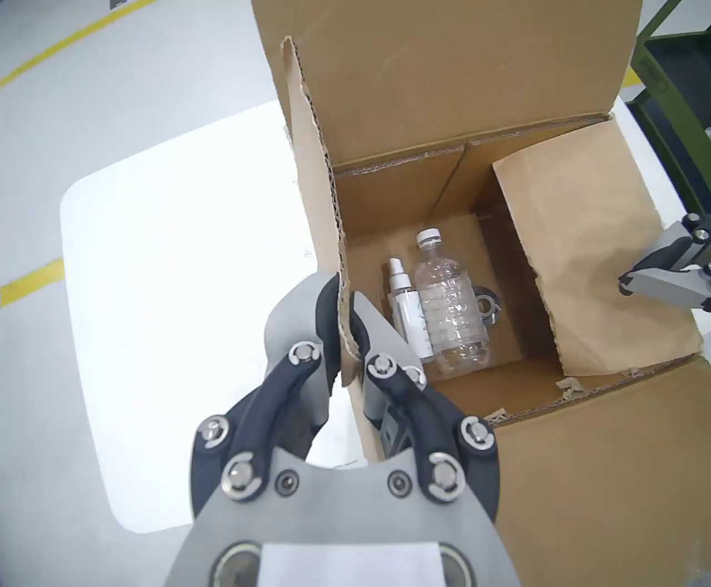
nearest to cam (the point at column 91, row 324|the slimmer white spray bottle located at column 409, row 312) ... The slimmer white spray bottle located at column 409, row 312
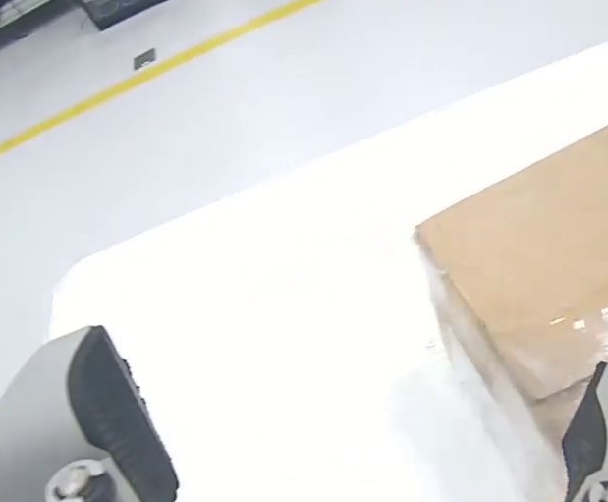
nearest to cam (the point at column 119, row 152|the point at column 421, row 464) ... The point at column 421, row 464
